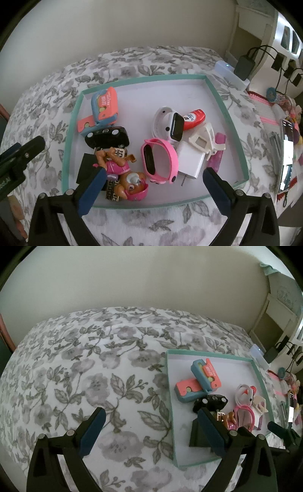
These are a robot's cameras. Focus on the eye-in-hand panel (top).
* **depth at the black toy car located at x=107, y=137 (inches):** 6.6
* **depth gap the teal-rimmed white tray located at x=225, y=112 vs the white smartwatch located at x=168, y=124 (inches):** 1.4
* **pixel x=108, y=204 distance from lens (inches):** 5.8
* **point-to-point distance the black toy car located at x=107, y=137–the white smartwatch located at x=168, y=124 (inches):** 3.6
